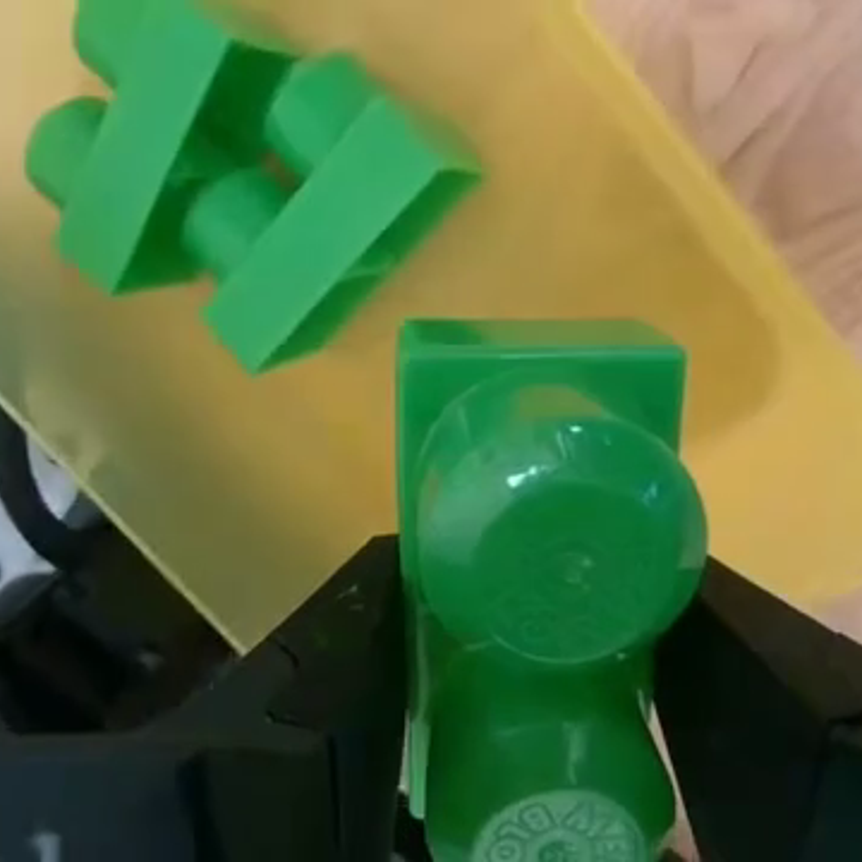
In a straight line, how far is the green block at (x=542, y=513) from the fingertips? It measures 4.1 centimeters.
